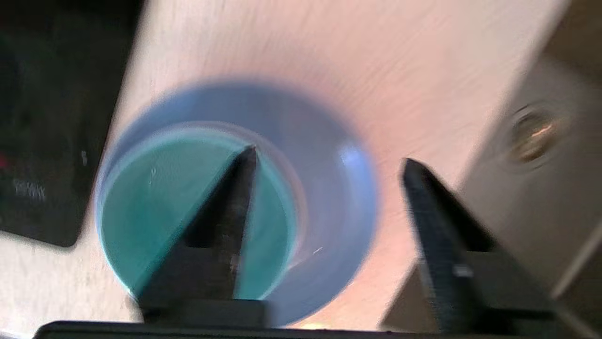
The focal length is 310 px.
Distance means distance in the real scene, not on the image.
Measured point to point, the spot at pixel <384, 301> and the spot at pixel <134, 89> are 0.294 m apart.
The depth of the spot at pixel <134, 89> is 0.223 m.
From the lens, the spot at pixel <575, 224> is about 0.615 m away.
